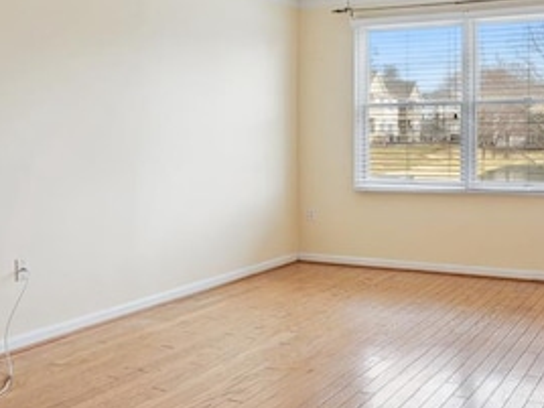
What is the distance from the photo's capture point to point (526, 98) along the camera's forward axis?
528cm

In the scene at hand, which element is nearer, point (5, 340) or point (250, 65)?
point (5, 340)

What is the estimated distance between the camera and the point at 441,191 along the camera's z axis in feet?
18.6

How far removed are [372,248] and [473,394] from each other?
304 cm

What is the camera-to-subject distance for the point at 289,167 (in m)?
6.30

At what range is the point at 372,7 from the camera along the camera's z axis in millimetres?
5852

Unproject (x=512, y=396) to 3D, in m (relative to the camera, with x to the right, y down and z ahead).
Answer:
(1.09, 0.87, 3.04)

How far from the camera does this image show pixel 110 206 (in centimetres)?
453

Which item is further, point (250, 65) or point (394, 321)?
point (250, 65)

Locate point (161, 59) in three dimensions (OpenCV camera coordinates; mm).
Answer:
(-767, -1028, 4822)

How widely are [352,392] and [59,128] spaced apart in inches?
90.8

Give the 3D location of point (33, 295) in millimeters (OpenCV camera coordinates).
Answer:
(-1331, 501, 4103)

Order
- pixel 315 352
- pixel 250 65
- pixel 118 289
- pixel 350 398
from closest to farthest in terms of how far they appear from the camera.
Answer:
pixel 350 398 < pixel 315 352 < pixel 118 289 < pixel 250 65

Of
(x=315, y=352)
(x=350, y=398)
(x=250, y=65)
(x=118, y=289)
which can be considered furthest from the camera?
(x=250, y=65)

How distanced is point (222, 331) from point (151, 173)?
4.11 ft

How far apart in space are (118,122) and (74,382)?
1.73 meters

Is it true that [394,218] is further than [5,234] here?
Yes

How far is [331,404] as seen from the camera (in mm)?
3064

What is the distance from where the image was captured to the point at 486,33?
540 cm

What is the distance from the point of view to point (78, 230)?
4.33 m

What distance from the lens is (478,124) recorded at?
5.51 metres

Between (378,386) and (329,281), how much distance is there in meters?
2.38

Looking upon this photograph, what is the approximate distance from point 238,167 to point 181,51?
1.12m
